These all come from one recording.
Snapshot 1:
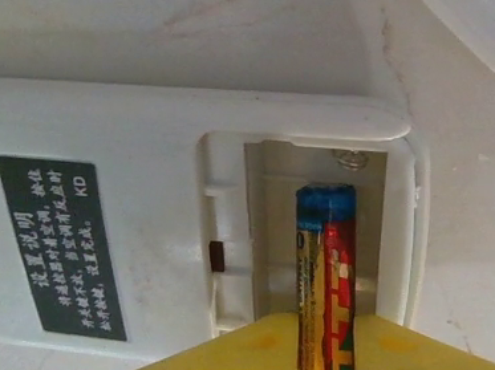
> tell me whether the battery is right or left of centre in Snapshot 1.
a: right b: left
a
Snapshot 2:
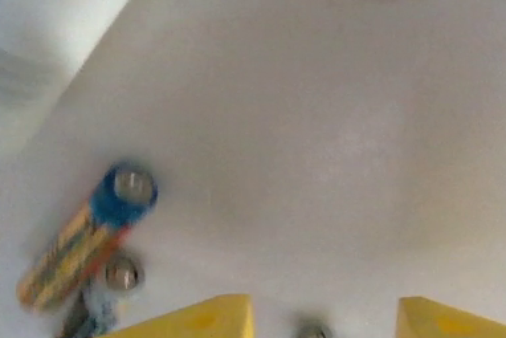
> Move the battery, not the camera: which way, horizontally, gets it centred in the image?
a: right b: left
a
